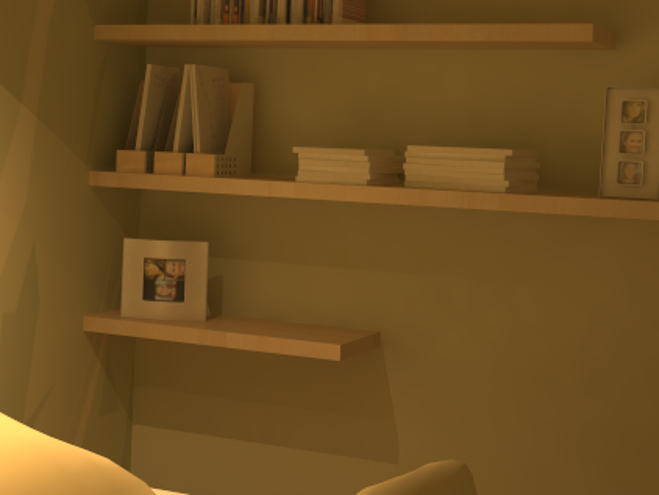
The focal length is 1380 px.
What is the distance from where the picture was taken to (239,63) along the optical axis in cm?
389

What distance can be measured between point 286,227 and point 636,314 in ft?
3.13

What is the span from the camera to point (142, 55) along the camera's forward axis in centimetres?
398

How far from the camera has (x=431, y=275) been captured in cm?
373

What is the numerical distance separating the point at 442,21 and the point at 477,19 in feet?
0.30

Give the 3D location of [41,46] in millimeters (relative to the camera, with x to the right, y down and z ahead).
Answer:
(-736, -515, 3474)

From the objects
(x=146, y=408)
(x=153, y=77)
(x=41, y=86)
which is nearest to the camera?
(x=41, y=86)

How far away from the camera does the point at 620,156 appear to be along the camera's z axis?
337 cm

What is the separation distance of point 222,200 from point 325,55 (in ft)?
1.67

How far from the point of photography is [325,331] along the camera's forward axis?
3.73m

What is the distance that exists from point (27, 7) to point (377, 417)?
1437 millimetres

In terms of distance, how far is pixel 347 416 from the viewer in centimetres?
384

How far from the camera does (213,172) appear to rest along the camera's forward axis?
11.9 feet

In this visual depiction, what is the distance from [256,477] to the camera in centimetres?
395

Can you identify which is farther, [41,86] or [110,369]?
[110,369]

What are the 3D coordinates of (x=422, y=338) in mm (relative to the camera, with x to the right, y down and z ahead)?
(242, 238, 3747)

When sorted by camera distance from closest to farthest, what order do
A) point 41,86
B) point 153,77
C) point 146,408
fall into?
point 41,86 < point 153,77 < point 146,408

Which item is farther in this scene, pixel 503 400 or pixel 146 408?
pixel 146 408

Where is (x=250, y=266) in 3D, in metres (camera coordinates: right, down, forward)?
(-0.22, 0.05, 3.91)

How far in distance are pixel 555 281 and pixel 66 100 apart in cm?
135

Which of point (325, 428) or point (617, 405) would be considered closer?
point (617, 405)

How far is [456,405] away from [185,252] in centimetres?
83

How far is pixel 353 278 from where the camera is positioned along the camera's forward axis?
3806 mm
